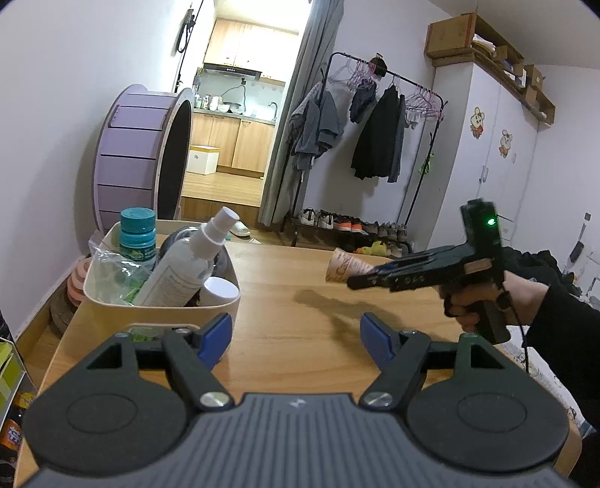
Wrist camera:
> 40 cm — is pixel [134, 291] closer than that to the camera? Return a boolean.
True
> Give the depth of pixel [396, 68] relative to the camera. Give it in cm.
190 cm.
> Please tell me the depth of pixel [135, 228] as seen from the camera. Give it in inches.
11 in.
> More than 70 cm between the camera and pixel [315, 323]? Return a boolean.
False
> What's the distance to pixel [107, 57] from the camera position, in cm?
76 cm.
